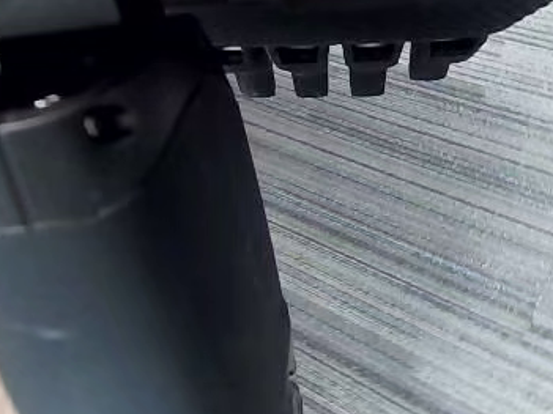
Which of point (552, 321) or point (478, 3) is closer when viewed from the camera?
point (478, 3)

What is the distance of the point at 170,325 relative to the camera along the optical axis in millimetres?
59

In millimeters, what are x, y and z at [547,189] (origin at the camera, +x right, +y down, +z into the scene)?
(298, -18, 502)

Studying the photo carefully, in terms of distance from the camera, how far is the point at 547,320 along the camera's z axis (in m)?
0.50

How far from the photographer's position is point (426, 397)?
557 millimetres

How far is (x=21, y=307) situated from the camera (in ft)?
0.17

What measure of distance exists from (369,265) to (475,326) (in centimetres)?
13.6

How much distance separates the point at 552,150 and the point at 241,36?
53.5 centimetres

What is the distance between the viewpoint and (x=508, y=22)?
68mm

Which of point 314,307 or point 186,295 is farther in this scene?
point 314,307

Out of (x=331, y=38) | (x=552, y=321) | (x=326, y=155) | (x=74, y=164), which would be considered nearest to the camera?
(x=74, y=164)

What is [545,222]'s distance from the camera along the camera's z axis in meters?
0.50

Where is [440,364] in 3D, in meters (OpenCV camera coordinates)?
(0.188, 0.179, 0.550)

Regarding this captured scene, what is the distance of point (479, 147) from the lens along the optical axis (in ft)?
1.75

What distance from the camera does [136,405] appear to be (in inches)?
2.39

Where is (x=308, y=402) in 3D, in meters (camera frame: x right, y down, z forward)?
(0.041, 0.243, 0.622)

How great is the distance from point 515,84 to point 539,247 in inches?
7.35

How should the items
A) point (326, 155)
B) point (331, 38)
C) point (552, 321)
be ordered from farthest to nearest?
1. point (326, 155)
2. point (552, 321)
3. point (331, 38)

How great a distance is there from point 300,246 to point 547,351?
1.000 feet

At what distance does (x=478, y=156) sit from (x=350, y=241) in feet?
0.61

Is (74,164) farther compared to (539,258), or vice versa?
(539,258)

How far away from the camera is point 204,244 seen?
6.1 cm

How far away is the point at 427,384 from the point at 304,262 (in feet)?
0.67
